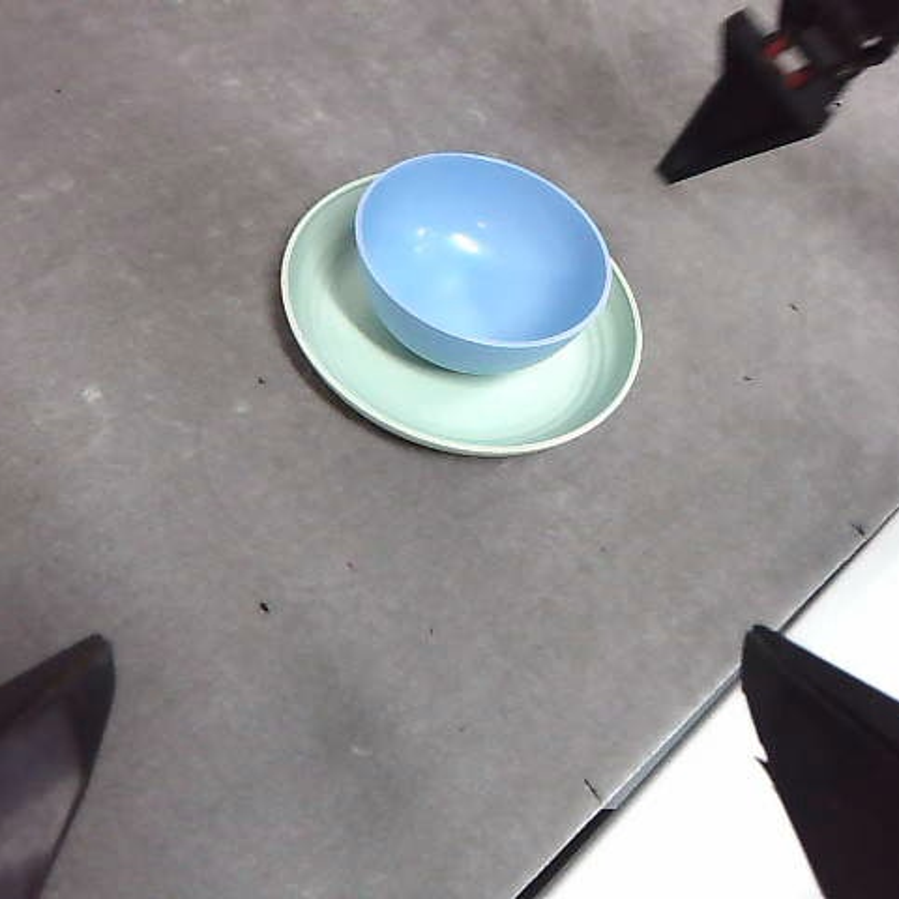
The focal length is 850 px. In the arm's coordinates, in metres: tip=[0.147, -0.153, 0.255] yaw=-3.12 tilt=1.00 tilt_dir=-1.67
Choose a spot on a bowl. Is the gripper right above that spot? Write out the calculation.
Bowl: pixel (476, 265)
Spot straight below the gripper: below the picture
Error right in the picture: about 0.066 m
Error up in the picture: about 0.331 m
Picture right, in the arm's axes = (cos(yaw), sin(yaw)) = (cos(-3.12), sin(-3.12)) = (-1.000, -0.022)
Picture up, in the arm's axes = (-sin(yaw), cos(yaw)) = (0.022, -1.000)
Move = error right * picture right + error up * picture up = 0.066 * (-1.000, -0.022) + 0.331 * (0.022, -1.000) = (-0.059, -0.332) m
Goal = tip + move = (0.147, -0.153) + (-0.059, -0.332) = (0.088, -0.485) m
Distance to move = sqrt((-0.059)^2 + (-0.332)^2) = 0.337 m
Lined up (within 0.02 m)? 0.337 >= 0.02, so no
